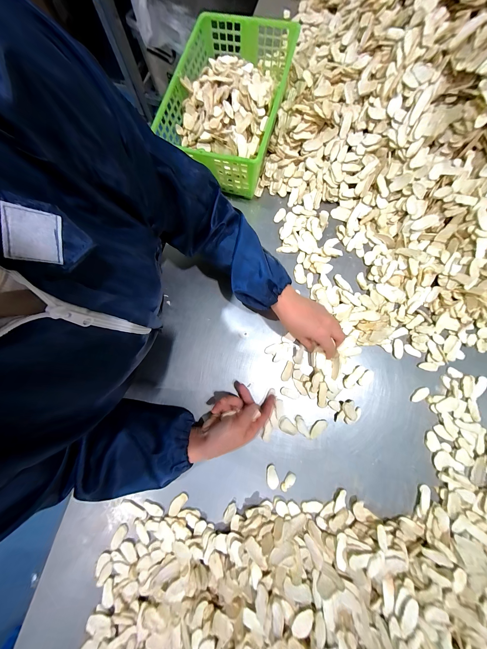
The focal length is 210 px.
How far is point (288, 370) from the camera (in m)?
0.41
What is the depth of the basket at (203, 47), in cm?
44.9
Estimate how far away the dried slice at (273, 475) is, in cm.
38.2
